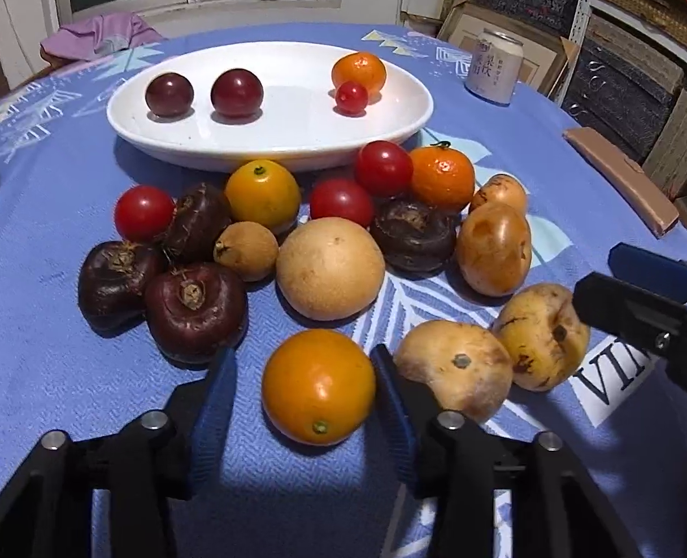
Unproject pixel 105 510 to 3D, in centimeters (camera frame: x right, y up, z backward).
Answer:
(-8.0, -8.4, -8.1)

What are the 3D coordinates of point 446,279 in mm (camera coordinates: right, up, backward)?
(52, 0, -172)

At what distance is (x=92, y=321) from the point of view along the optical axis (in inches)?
4.58

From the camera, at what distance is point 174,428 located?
71mm

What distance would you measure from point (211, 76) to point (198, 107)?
0.07 m

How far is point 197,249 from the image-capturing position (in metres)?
0.13

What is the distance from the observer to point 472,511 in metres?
0.05

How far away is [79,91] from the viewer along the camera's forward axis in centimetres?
29.6

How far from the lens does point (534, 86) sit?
3.159 feet

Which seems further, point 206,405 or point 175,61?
point 175,61

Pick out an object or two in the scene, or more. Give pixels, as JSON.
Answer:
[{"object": "plate", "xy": [395, 123]}]

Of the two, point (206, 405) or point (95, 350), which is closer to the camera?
point (206, 405)

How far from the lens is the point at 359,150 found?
173mm

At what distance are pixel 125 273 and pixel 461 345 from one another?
134 millimetres

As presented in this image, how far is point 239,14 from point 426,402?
4.722 feet

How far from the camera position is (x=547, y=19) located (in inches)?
35.02

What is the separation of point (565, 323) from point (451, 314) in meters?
0.06

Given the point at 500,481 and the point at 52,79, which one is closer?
the point at 500,481
